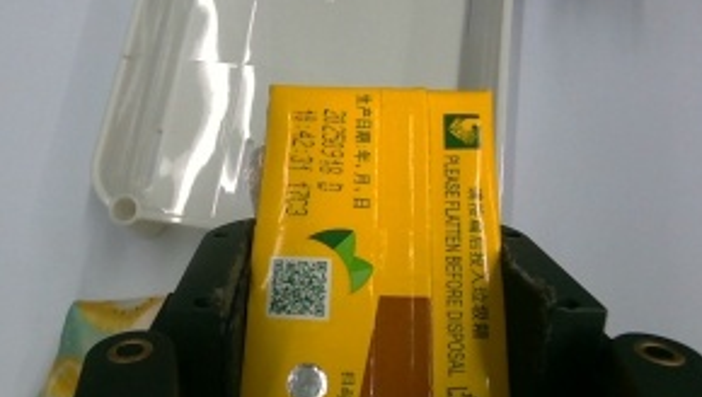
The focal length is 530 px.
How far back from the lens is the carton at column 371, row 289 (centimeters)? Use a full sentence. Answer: The distance between the lens and the carton at column 371, row 289 is 8.5 cm.
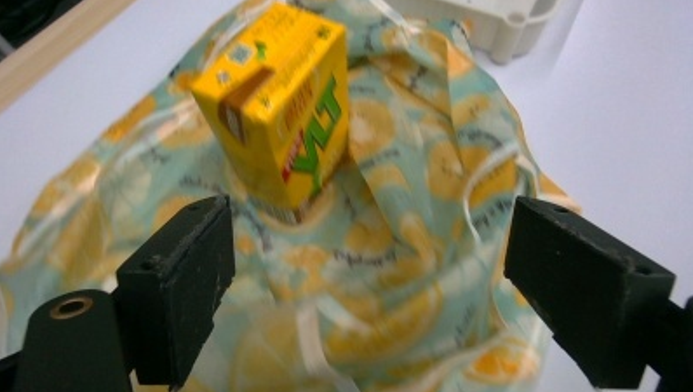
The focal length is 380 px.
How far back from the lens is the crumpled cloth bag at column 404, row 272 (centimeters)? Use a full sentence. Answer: The distance between the lens and the crumpled cloth bag at column 404, row 272 is 17.6 cm.
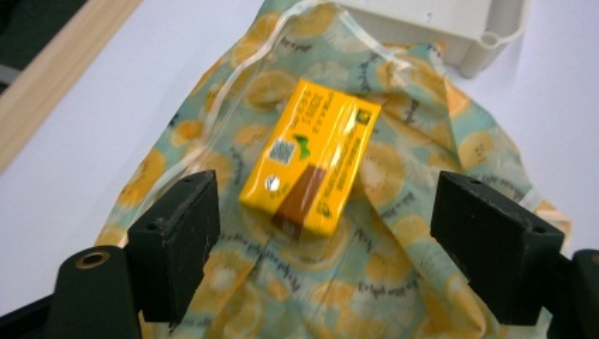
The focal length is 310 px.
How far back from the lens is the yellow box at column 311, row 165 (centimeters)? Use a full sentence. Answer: The distance between the lens and the yellow box at column 311, row 165 is 12.6 cm.
